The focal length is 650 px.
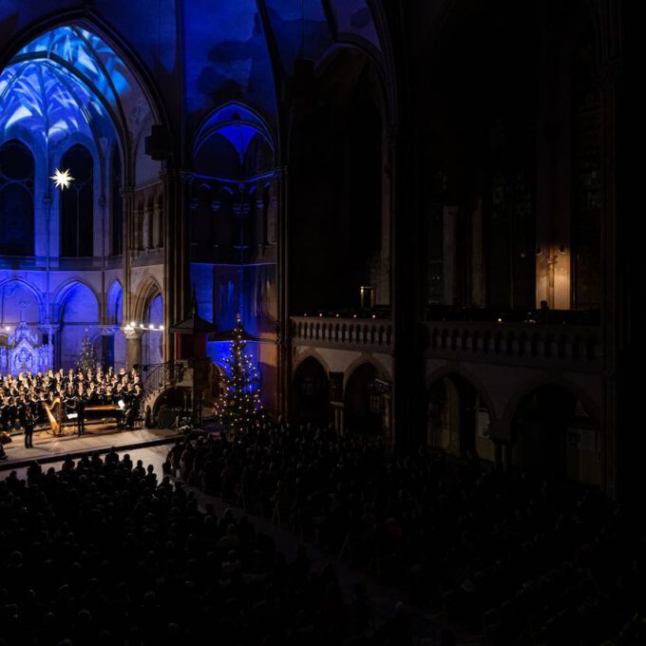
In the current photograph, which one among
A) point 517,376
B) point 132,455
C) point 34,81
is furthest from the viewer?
point 34,81

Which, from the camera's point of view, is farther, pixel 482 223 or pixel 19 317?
pixel 19 317

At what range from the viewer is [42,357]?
34.8m

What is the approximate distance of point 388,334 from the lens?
70.4 feet

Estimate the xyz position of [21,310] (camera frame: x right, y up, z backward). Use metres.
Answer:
(-16.15, 0.69, -34.62)

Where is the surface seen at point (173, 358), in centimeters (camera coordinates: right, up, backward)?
(-644, -153, -2784)

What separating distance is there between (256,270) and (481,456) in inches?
502

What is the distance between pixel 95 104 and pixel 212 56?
9.29 m

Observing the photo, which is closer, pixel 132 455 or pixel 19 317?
pixel 132 455

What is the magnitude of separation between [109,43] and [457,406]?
2016 cm

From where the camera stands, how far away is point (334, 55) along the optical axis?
24.5 metres

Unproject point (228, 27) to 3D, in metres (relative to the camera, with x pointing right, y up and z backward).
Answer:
(-3.80, 11.89, -25.98)

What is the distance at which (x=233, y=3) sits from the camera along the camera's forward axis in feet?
83.2

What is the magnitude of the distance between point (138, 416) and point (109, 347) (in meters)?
10.7

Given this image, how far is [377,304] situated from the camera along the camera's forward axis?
26.7 m

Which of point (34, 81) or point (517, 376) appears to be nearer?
point (517, 376)

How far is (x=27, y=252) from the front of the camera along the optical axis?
115 ft

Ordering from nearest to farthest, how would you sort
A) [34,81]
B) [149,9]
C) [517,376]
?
[517,376] → [149,9] → [34,81]

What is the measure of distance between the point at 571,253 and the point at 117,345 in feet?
77.8

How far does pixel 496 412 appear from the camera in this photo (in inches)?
718

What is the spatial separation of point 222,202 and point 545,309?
17253mm

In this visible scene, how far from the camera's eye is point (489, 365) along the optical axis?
18.4 metres

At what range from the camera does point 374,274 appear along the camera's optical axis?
27156 mm
